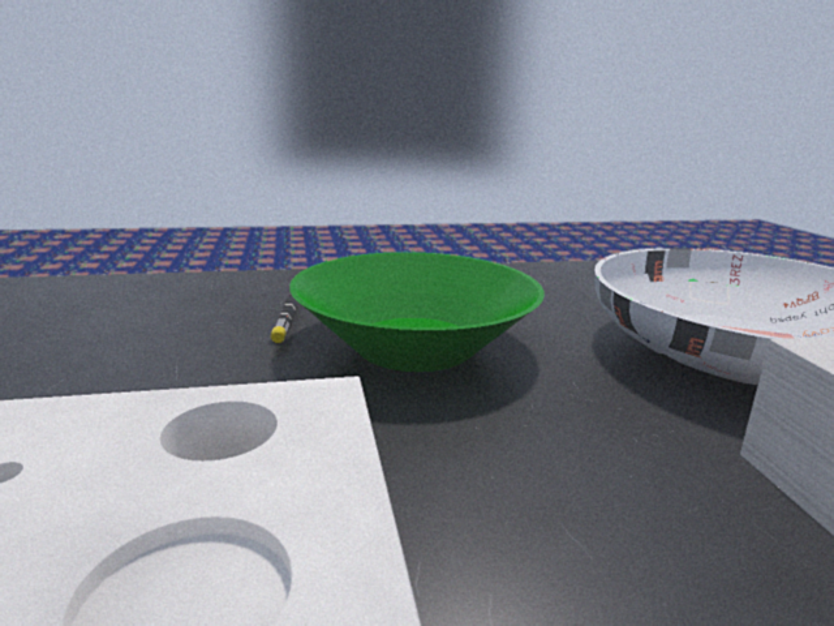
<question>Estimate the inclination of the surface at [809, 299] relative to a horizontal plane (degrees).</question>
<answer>About 47°</answer>
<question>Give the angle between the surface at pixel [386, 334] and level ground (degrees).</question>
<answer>About 48°</answer>
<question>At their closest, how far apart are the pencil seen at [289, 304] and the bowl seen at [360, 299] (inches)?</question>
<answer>About 1.2 in</answer>
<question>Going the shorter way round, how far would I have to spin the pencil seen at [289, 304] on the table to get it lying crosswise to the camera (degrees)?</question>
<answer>About 86°</answer>
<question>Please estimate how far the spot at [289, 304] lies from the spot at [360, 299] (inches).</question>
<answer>About 2.2 in</answer>
